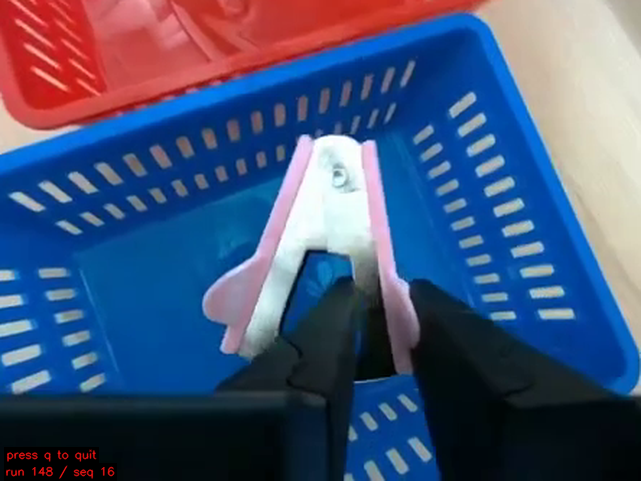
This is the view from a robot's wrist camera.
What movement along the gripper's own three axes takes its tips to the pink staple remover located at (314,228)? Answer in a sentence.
To bring the fingertips to the pink staple remover located at (314,228), the gripper must move 0.6 inches to the left, 0.7 inches up and 0.1 inches forward.
